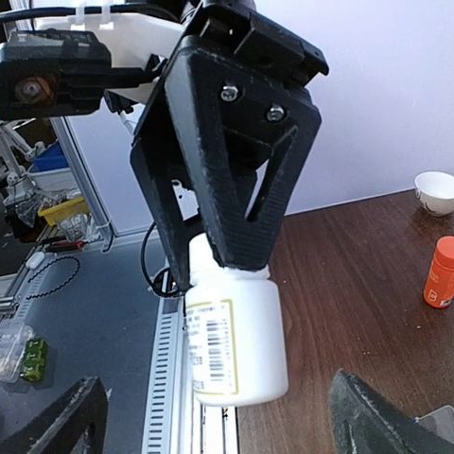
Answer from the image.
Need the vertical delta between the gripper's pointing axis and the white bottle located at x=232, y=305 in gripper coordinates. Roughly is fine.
3 cm up in the tool frame.

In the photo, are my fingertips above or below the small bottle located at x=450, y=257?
The fingertips appear below the small bottle located at x=450, y=257 in the photo.

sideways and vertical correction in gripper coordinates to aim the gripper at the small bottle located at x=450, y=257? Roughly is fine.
Move 33 cm right and 10 cm down.

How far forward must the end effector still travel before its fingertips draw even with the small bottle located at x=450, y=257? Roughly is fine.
Around 25 cm forward.

